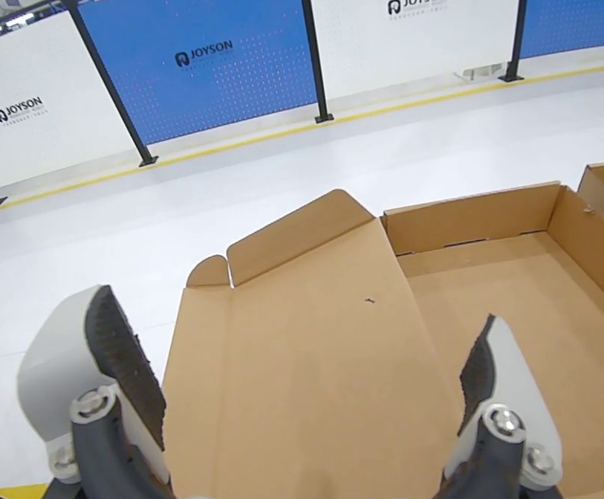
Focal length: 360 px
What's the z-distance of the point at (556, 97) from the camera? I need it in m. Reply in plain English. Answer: Roughly 2.400 m.
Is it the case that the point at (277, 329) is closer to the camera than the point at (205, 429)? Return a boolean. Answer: False
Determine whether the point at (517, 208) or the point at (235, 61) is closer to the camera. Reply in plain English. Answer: The nearer one is the point at (517, 208).
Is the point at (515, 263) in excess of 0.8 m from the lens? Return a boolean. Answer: False
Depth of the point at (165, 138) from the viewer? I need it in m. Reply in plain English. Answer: About 2.774 m.
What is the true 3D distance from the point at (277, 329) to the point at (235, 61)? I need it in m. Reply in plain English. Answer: About 2.609 m, straight-line.
